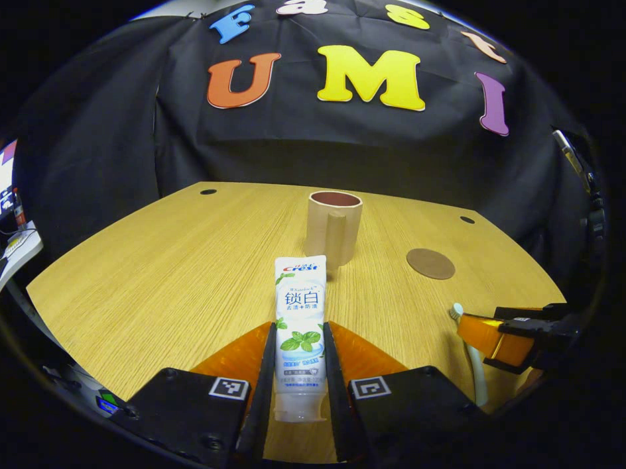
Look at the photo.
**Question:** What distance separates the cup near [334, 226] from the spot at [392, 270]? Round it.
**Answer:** 13 cm

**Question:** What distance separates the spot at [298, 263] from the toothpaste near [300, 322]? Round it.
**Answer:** 5 cm

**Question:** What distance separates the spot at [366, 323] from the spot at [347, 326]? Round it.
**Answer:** 2 cm

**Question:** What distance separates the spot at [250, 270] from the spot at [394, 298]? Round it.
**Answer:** 19 cm

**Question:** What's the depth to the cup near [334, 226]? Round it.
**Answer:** 24 cm

